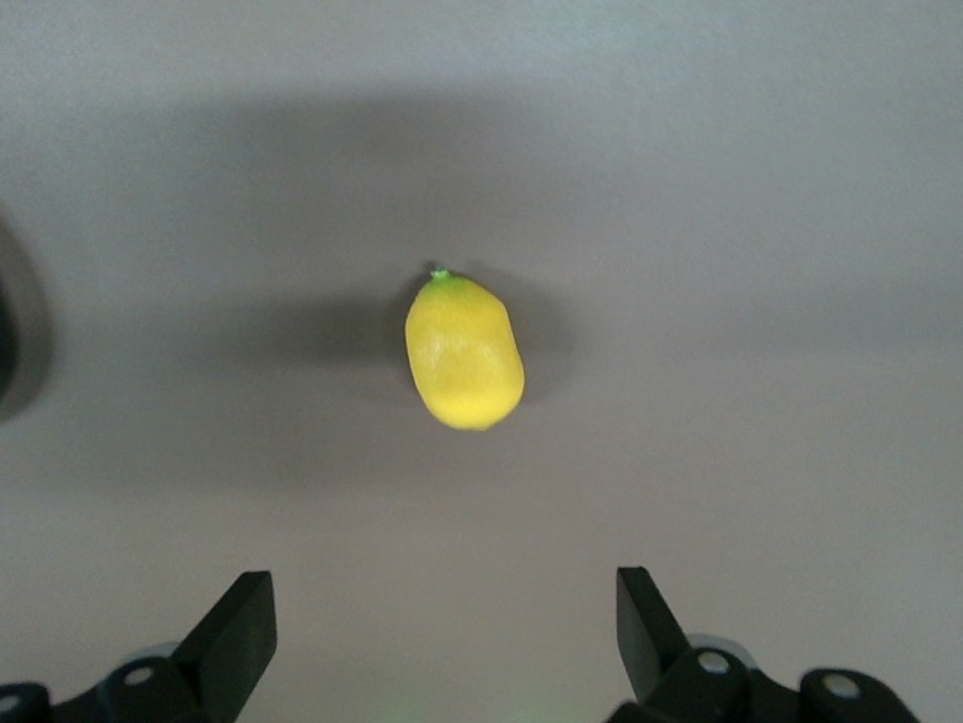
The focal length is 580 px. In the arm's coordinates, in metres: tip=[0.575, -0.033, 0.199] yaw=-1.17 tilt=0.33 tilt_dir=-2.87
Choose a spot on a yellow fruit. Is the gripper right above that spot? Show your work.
Yellow fruit: at (462, 353)
Where the gripper would land: (472, 359)
Offset right in the image ≈ -0.005 m
Offset up in the image ≈ 0.003 m
Image right, in the arm's axes = (cos(yaw), sin(yaw)) = (cos(-1.17), sin(-1.17)) = (0.390, -0.921)
Image up, in the arm's axes = (-sin(yaw), cos(yaw)) = (0.921, 0.390)
Move = offset right · image right + offset up · image up = -0.005 · (0.390, -0.921) + 0.003 · (0.921, 0.390) = (0.001, 0.006) m
Goal = tip + move = (0.575, -0.033) + (0.001, 0.006) = (0.576, -0.027) m
Distance to move = √(0.001² + 0.006²) = 0.006 m
Lined up (within 0.02 m)? 0.006 < 0.02, so yes
